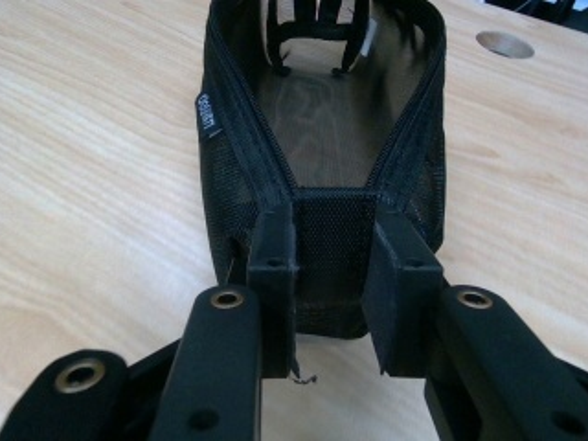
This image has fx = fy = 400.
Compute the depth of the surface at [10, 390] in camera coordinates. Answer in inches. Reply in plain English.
Measured from the camera, the surface at [10, 390] is 5.1 in away.
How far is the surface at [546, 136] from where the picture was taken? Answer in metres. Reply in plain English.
Along the camera's viewing axis, the surface at [546, 136] is 0.261 m out.
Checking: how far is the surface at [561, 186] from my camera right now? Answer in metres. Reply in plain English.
Relative to the camera, the surface at [561, 186] sits at a depth of 0.230 m.
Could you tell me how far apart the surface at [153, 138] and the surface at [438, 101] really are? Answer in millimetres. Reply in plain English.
As the crow flies, the surface at [153, 138] to the surface at [438, 101] is 151 mm.
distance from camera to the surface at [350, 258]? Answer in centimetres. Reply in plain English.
The distance from the camera to the surface at [350, 258] is 9.6 cm.
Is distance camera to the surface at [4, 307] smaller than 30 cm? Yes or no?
Yes.
